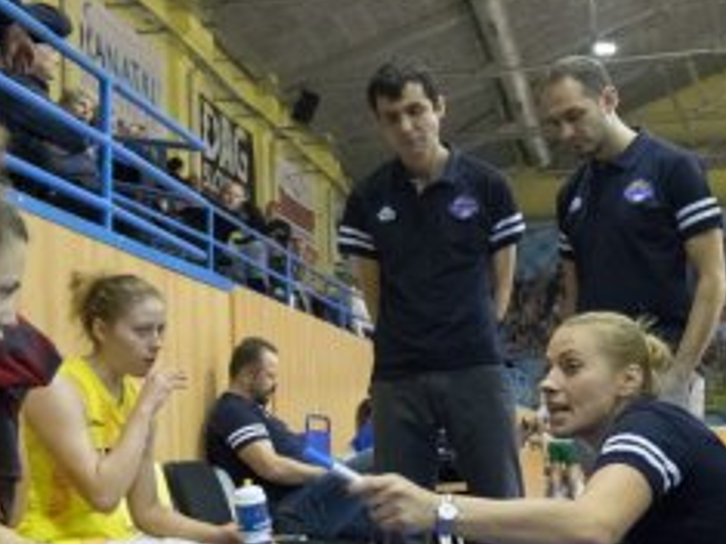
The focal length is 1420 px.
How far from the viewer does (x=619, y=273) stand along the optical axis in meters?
3.76

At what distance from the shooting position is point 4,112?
5.22m

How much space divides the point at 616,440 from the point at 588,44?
1574cm

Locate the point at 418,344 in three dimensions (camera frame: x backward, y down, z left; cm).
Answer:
(-419, 21, -17)

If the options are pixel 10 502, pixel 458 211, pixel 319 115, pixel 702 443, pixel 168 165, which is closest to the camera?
pixel 702 443

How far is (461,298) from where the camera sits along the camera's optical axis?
165 inches

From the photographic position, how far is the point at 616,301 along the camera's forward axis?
12.4 feet

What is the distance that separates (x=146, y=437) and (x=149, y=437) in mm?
27

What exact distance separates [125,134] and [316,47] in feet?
21.2

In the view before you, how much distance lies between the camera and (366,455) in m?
6.82

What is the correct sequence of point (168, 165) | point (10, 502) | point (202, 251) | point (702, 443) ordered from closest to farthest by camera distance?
point (702, 443) → point (10, 502) → point (202, 251) → point (168, 165)

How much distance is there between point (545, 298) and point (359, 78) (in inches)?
246

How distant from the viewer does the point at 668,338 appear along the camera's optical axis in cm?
375

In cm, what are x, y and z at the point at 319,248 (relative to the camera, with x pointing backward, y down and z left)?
(-1971, -30, 56)

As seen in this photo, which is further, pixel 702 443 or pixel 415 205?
pixel 415 205

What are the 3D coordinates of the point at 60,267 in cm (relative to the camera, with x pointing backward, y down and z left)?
(-476, -1, 95)

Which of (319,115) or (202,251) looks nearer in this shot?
(202,251)

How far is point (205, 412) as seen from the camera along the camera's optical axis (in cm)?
651

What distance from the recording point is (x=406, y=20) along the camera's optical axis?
14.7 metres

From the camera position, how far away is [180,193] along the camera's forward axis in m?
7.11

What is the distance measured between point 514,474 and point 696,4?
14.0 m

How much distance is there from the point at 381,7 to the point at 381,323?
10.4 m
